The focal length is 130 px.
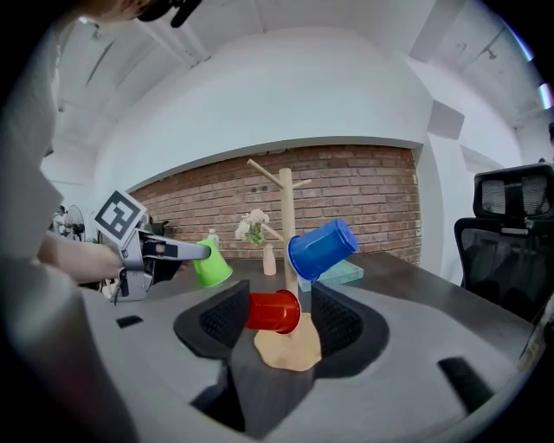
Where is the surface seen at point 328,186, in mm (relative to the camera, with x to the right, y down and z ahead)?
(303, -185, 740)

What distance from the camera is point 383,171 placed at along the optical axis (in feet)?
2.215

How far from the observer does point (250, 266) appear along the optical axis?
2.255ft

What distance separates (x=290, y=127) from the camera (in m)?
0.637

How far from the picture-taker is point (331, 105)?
1.937ft

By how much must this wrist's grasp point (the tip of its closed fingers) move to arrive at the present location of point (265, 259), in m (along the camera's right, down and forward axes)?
(-0.050, 0.136, 0.465)

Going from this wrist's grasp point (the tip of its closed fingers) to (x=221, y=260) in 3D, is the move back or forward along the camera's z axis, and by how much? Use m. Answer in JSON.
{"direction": "forward", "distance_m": 0.124}

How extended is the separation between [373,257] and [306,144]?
745 millimetres

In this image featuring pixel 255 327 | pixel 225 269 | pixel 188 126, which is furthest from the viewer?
pixel 188 126

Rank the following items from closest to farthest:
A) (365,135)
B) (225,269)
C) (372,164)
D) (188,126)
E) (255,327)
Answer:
1. (255,327)
2. (225,269)
3. (365,135)
4. (372,164)
5. (188,126)

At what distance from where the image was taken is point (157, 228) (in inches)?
30.78

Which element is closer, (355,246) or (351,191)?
(355,246)

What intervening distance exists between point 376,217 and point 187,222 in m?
1.340

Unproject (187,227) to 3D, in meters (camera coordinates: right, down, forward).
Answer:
(-0.720, 0.078, 0.916)

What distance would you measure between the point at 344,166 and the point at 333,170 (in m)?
0.079

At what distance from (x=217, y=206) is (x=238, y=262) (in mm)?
414

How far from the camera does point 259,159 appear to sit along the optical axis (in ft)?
2.665

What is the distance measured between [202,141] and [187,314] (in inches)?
39.22

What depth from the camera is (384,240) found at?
67.7cm

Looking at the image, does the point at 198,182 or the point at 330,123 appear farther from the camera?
the point at 198,182

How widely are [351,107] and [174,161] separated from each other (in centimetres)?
124.2

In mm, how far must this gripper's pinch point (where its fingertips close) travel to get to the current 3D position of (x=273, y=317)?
90

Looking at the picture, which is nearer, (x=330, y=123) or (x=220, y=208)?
(x=330, y=123)

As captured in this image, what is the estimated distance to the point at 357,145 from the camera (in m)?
0.700

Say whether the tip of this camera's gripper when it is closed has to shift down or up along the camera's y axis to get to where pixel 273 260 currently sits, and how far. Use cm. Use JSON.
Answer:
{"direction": "down", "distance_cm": 14.1}

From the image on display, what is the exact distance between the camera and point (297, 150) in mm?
770

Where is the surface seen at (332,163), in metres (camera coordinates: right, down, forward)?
(0.338, -0.334, 0.733)
